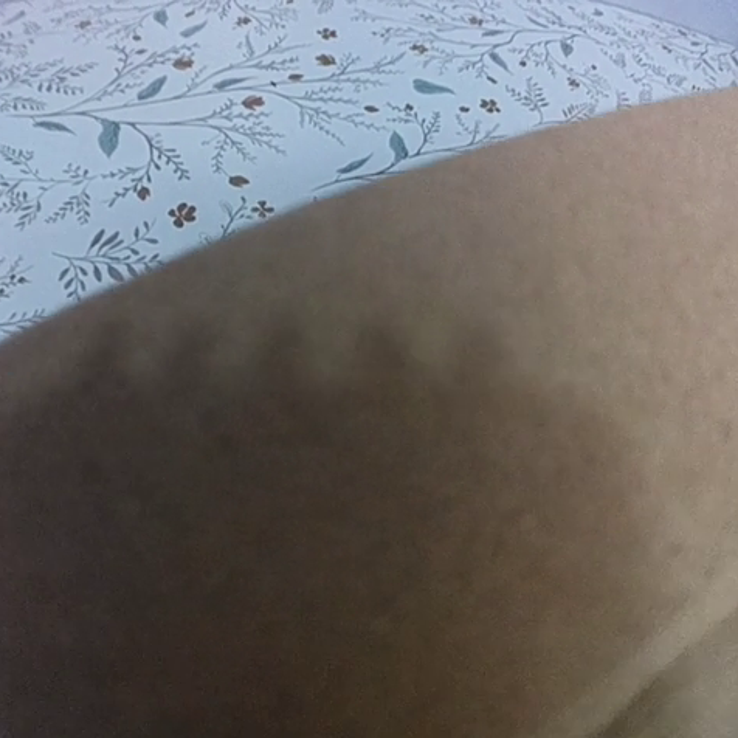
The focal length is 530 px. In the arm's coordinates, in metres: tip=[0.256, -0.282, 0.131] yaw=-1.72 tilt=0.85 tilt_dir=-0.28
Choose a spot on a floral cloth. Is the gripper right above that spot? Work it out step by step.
Floral cloth: at (53, 146)
Spot straight below the gripper: (308, 606)
Gap right in the picture ≈ -0.181 m
Gap up in the picture ≈ 0.260 m
Picture right, in the arm's axes = (cos(yaw), sin(yaw)) = (cos(-1.72), sin(-1.72)) = (-0.149, -0.989)
Picture up, in the arm's axes = (-sin(yaw), cos(yaw)) = (0.989, -0.149)
Move = gap right × picture right + gap up × picture up = -0.181 × (-0.149, -0.989) + 0.260 × (0.989, -0.149) = (0.284, 0.140) m
Goal = tip + move = (0.256, -0.282) + (0.284, 0.140) = (0.540, -0.142) m
Length of the move = √(0.284² + 0.140²) = 0.317 m
Lined up (within 0.02 m)? 0.317 ≥ 0.02, so no
